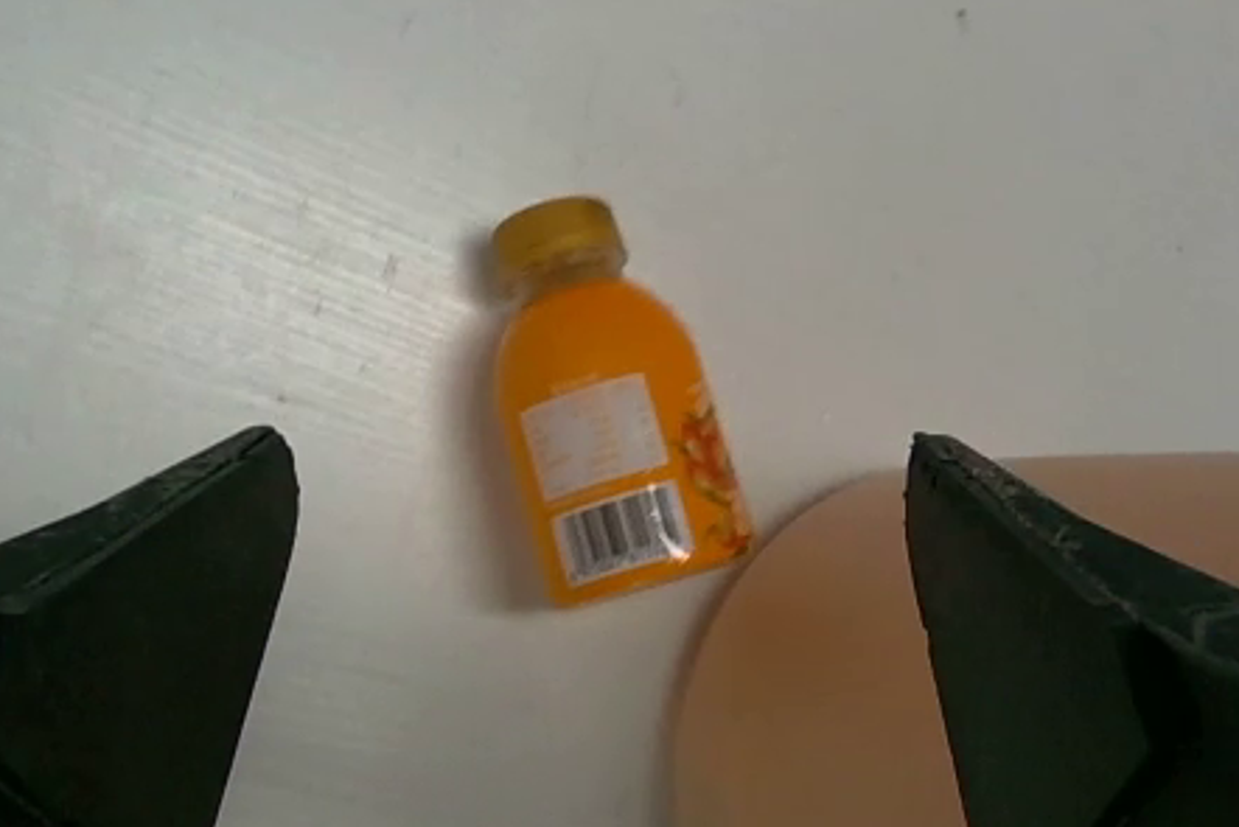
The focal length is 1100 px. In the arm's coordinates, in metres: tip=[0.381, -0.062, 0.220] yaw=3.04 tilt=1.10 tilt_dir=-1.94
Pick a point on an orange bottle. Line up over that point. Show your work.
Orange bottle: pixel (620, 463)
Going straight down, the gripper lands at: (310, 479)
Gap right in the image ≈ 0.069 m
Gap up in the image ≈ 0.004 m
Image right, in the arm's axes = (cos(yaw), sin(yaw)) = (cos(3.04), sin(3.04)) = (-0.995, 0.101)
Image up, in the arm's axes = (-sin(yaw), cos(yaw)) = (-0.101, -0.995)
Move = gap right * image right + gap up * image up = 0.069 * (-0.995, 0.101) + 0.004 * (-0.101, -0.995) = (-0.069, 0.003) m
Goal = tip + move = (0.381, -0.062) + (-0.069, 0.003) = (0.312, -0.059) m
Distance to move = sqrt((-0.069)^2 + 0.003^2) = 0.069 m
Already lined up (within 0.02 m)? 0.069 >= 0.02, so no
